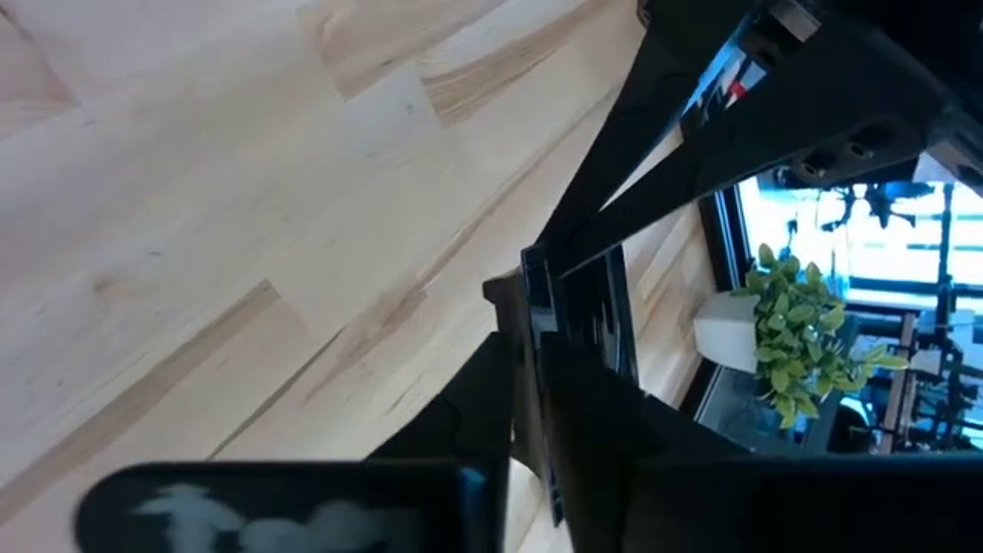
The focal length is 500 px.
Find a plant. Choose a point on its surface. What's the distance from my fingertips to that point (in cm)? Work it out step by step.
Where the fingertips would meet: pixel (537, 357), depth ≈ 10.9 cm
Plant: pixel (807, 366), depth ≈ 47.5 cm
Forward = object depth - fingertip depth = 47.5 - 10.9 = 36.6 cm
Right of the fingertips ≈ 29.4 cm
Down from the fingertips ≈ 7.2 cm
Distance = √(forward² + right² + down²) = √(36.6² + 29.4² + 7.2²) = 47.5 cm
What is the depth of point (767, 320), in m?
0.482
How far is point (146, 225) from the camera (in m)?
0.184
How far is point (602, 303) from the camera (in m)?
0.137
